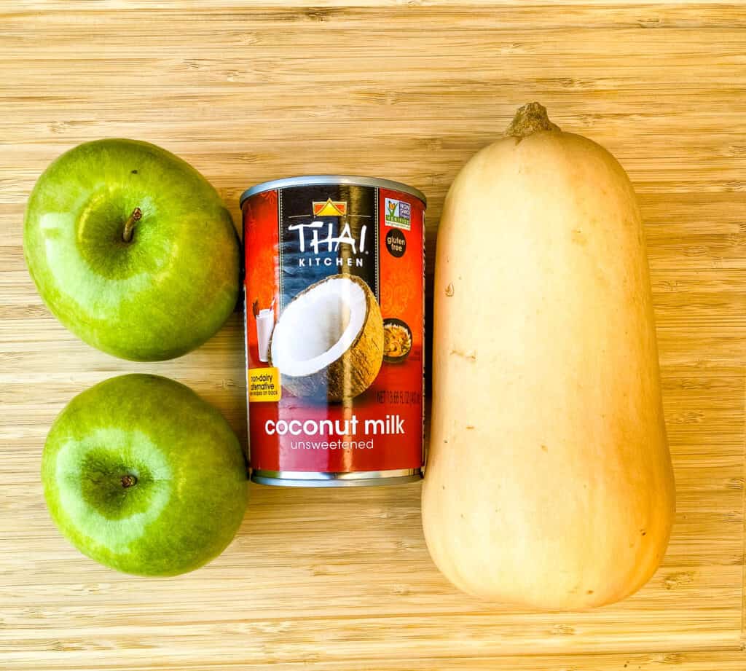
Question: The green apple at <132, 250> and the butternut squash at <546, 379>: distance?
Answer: 16.2cm

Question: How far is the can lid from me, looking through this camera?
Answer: 39.1cm

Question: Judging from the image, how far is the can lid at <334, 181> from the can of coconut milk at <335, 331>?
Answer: 5.6cm

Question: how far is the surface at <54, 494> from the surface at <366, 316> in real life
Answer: 13.6cm

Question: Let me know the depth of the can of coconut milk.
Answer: 39.1cm

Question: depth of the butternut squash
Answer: 39.5cm

